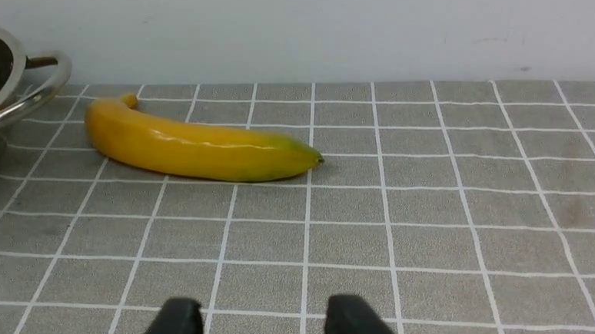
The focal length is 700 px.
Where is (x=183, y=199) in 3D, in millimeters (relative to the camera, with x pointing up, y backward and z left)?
(-21, -443, 73)

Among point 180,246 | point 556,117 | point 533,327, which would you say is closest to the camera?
point 533,327

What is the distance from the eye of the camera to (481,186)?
45.6 cm

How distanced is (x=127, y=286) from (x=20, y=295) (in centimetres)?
5.8

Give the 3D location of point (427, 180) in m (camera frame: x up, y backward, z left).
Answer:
(-0.009, -0.461, -0.084)

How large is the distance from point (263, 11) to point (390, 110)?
0.131 meters

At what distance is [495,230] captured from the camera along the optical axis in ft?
1.353

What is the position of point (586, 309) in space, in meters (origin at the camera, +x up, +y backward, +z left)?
(-0.070, -0.355, -0.140)

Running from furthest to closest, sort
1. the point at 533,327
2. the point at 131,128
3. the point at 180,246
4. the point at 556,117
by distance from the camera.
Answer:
1. the point at 556,117
2. the point at 131,128
3. the point at 180,246
4. the point at 533,327

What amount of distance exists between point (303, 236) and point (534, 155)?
184 millimetres

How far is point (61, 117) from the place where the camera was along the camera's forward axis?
0.542 meters

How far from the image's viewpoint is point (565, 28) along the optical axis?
1.902 ft

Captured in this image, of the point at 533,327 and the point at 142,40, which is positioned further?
the point at 142,40

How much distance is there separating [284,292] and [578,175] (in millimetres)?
221

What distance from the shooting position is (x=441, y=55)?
0.592 m

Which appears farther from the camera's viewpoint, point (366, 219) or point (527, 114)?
point (527, 114)

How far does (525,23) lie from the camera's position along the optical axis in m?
0.577

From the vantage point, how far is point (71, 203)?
438 mm

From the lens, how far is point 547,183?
1.508 feet

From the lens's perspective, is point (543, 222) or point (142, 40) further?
point (142, 40)

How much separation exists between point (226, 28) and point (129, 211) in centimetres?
20.9

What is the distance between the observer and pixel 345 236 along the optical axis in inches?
16.05

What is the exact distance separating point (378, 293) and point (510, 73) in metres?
0.308
